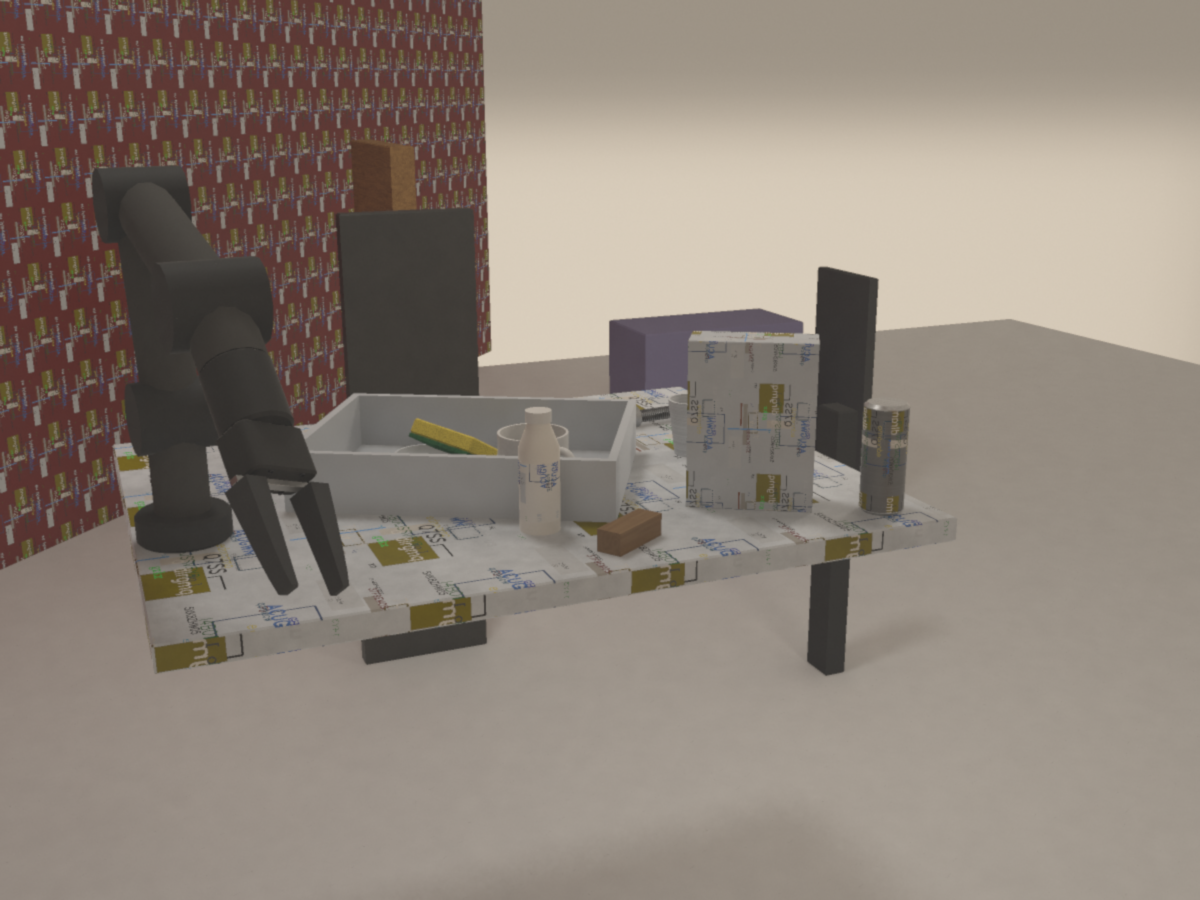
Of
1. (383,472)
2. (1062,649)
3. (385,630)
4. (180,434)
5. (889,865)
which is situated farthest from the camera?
(1062,649)

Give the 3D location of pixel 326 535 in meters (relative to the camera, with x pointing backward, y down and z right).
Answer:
(-1.065, 0.071, -0.229)

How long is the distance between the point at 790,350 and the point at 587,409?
1.236 ft

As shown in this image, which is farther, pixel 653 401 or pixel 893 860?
pixel 893 860

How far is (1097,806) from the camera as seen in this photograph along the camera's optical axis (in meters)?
2.435

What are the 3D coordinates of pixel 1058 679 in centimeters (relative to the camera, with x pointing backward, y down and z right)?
(-295.3, 53.2, 106.3)

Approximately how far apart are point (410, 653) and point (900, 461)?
72.34 inches

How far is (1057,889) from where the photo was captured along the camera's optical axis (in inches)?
86.04

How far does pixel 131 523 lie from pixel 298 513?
0.505 meters

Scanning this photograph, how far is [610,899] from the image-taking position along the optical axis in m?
2.163

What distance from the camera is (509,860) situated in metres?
2.273

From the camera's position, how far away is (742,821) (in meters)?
2.390

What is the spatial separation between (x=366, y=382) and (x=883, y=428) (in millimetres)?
1627

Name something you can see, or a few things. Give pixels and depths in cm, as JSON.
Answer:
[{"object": "bottle", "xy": [539, 475], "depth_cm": 143.1}, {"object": "box", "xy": [751, 420], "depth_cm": 150.4}]

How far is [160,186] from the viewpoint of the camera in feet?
4.474

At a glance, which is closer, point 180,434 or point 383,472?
point 180,434

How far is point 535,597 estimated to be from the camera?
1.313 metres

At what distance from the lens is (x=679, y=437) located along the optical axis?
1746 mm
